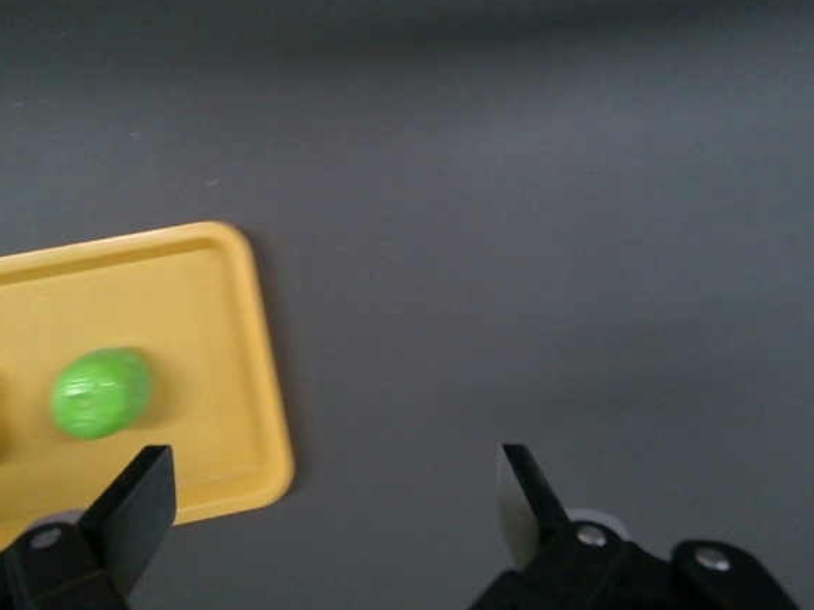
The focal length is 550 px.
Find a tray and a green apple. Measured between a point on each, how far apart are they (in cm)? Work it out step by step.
Tray: pixel (173, 292), depth ≈ 50.7 cm
Green apple: pixel (103, 392), depth ≈ 44.5 cm
Gap in the image plane ≈ 8.6 cm
Depth gap = 50.7 − 44.5 = 6.2 cm
Distance = √(gap in the image plane² + depth gap²) = √(8.6² + 6.2²) = 10.6 cm
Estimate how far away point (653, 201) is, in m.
0.545
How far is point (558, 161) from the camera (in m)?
0.534
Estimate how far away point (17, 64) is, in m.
0.483
